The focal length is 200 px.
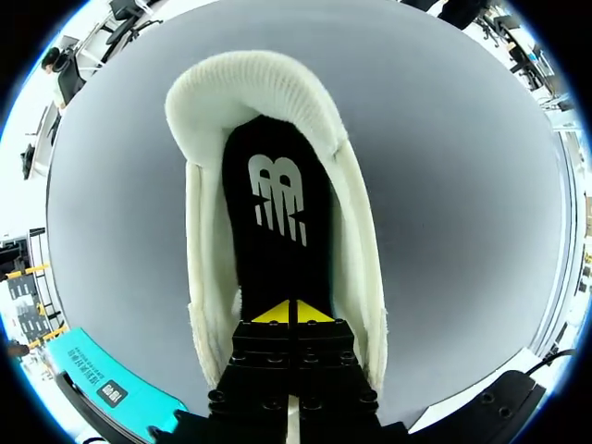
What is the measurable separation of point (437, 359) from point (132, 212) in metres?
0.401

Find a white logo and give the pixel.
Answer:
(278, 213)

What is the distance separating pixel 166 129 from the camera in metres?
0.156

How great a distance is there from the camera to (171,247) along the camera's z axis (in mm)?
162

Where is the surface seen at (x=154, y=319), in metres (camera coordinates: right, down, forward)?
(-0.167, 0.111, 0.171)

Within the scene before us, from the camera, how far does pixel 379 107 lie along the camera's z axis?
141 millimetres

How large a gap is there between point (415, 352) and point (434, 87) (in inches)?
11.65

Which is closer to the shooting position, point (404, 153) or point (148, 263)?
point (404, 153)

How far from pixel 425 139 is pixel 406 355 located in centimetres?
22.2

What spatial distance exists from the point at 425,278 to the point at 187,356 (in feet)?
0.894

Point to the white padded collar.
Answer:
(269,83)

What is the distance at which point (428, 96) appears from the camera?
134 mm

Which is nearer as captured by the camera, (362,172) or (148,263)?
(362,172)

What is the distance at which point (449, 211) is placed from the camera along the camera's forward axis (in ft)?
0.463

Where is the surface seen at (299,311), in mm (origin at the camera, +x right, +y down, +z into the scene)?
(3, 43, 94)

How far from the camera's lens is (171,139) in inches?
6.17

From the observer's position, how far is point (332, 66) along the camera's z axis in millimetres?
140

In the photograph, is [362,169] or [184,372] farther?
[184,372]

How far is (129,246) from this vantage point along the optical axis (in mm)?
168
